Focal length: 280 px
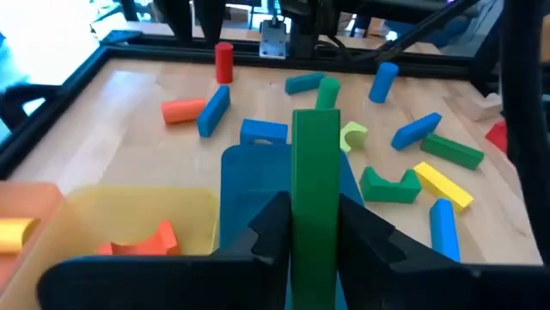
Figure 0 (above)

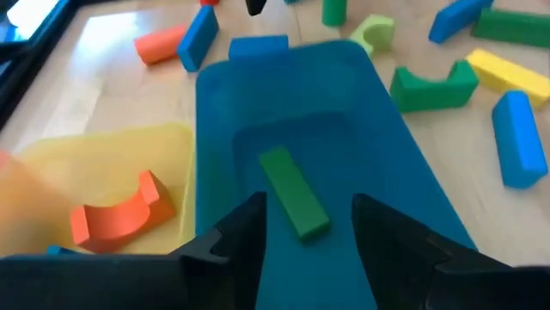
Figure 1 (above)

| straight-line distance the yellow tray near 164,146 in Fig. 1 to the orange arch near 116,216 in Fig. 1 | 2.5 inches |
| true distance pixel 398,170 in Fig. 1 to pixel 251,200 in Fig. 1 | 4.6 inches |
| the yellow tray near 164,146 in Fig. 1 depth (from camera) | 7.8 inches |
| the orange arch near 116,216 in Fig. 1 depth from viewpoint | 8.0 inches |
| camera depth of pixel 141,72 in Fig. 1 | 12.9 inches |
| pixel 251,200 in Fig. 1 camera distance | 3.8 inches |
